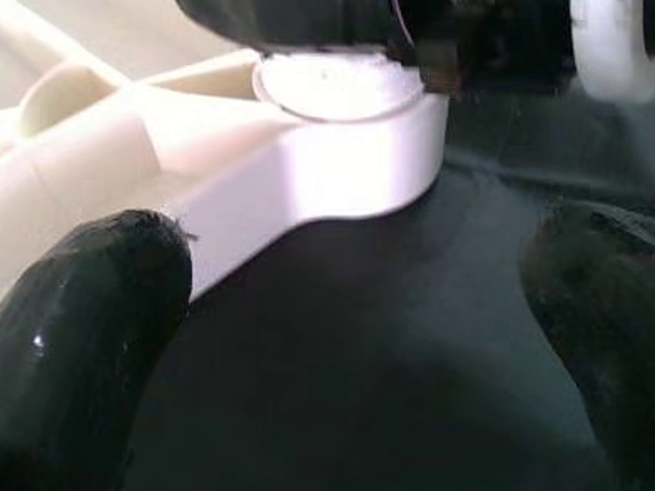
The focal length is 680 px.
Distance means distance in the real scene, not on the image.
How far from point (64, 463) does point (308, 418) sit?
0.368 feet

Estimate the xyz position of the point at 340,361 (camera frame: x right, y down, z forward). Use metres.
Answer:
(0.003, 0.030, 0.179)

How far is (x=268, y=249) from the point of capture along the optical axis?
0.21m

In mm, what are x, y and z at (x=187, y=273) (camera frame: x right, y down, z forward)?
(-20, 4, 98)

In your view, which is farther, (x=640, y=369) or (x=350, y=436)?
(x=350, y=436)

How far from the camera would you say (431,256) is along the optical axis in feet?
0.65

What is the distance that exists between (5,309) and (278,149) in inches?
4.44

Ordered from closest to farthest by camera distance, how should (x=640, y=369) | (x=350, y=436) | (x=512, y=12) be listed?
(x=640, y=369), (x=512, y=12), (x=350, y=436)

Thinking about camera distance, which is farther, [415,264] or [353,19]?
[415,264]

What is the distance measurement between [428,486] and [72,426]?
0.11 metres

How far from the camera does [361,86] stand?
15.4 centimetres

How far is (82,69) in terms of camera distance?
0.18 metres

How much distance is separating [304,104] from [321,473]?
87 millimetres

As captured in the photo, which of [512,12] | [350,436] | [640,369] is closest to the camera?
[640,369]

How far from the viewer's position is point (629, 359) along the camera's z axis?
0.237 ft

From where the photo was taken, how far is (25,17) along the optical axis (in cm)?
22.0

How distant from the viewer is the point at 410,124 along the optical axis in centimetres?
17.2

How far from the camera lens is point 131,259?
3.09 inches

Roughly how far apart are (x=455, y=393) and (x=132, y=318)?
0.366ft

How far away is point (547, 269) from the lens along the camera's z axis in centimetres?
9.3

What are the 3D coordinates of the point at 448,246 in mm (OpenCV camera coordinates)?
(36, 0, 201)

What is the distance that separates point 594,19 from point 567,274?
4.8 centimetres

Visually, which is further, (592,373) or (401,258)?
(401,258)
